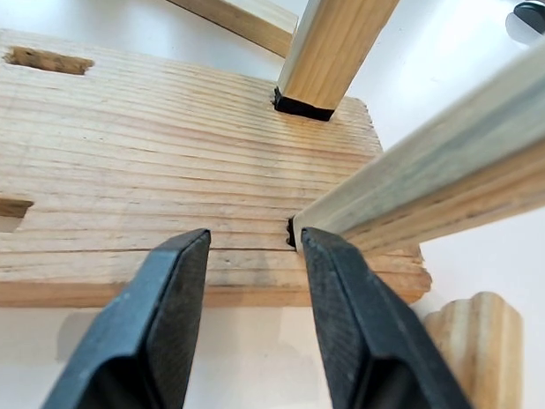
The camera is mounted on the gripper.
**In this picture, how far from the camera is point (334, 202)? [cm] Leave out the unit.**
10.0

**Of point (241, 110) and point (261, 241), which has the smaller depth?**
point (261, 241)

**depth from camera for point (136, 245)
[cm] Leave out the unit.**
10.1

